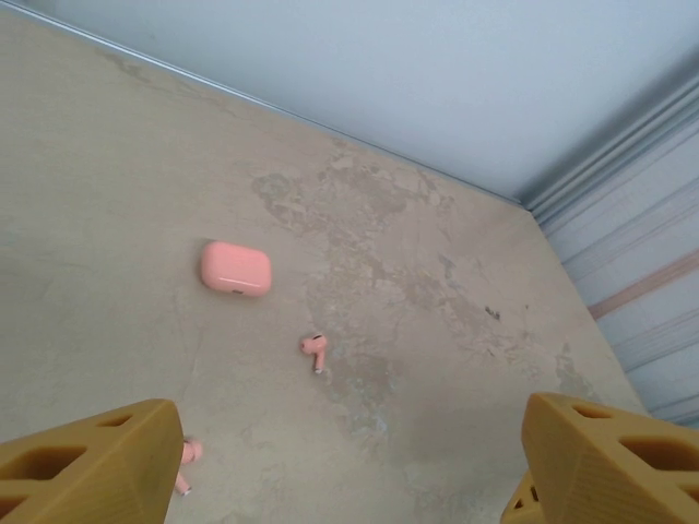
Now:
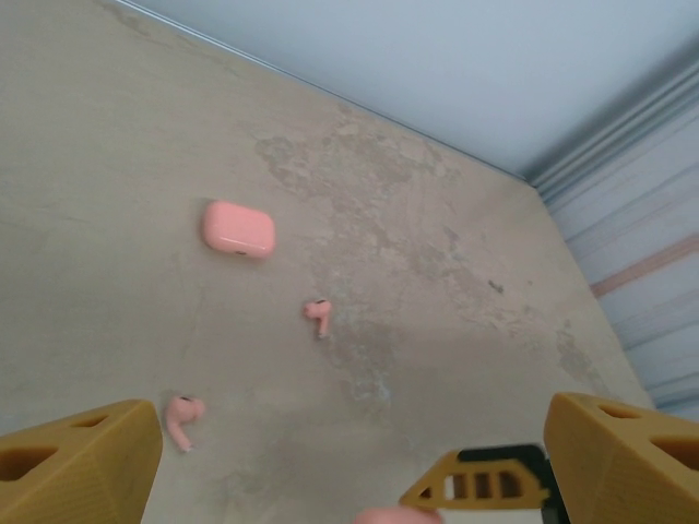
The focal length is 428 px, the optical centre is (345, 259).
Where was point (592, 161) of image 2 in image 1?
[585, 183]
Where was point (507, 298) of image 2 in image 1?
[504, 324]
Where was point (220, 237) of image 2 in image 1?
[217, 277]
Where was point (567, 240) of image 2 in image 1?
[564, 262]
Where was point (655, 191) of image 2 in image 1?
[649, 212]
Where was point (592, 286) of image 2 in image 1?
[590, 308]
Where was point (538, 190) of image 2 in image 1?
[534, 213]
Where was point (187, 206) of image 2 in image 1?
[185, 247]
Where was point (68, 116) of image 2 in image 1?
[71, 164]
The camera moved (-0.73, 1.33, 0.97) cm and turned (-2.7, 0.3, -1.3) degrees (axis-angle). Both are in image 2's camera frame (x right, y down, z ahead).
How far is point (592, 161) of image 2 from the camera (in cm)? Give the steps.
Match in image 1: (585, 183)
Lens distortion: small
Without the rotation = (585, 183) rotated by (2.7, -0.3, 1.3) degrees = (586, 168)
Shift in y = 168 - 161 = 7 px, too small to triangulate
Depth by eye ~ 86.6 cm
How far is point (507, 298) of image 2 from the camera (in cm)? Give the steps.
Match in image 1: (504, 324)
Lens distortion: small
Without the rotation = (504, 324) rotated by (2.7, -0.3, 1.3) degrees = (499, 307)
Shift in y = 307 - 298 = 9 px, too small to triangulate
Depth by eye ~ 57.9 cm
